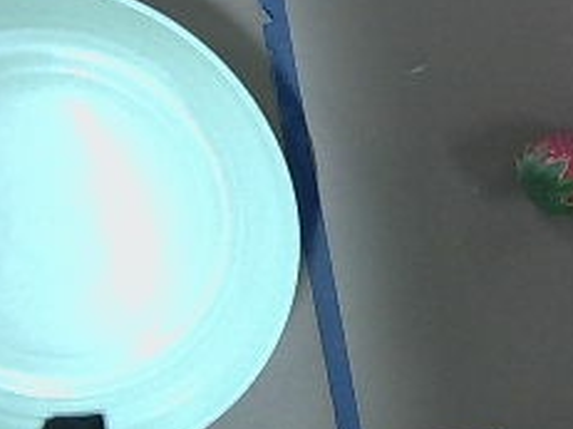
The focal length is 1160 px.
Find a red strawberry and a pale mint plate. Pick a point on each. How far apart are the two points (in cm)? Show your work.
Red strawberry: at (559, 164), depth ≈ 42.8 cm
Pale mint plate: at (35, 214), depth ≈ 45.2 cm
Offset across the image ≈ 20.1 cm
Depth offset = 45.2 - 42.8 = 2.4 cm
Straight-line distance = sqrt(offset across the image^2 + depth offset^2) = sqrt(20.1^2 + 2.4^2) = 20.2 cm
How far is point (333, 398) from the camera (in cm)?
48.1
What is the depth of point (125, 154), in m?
0.445
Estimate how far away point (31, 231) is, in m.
0.453
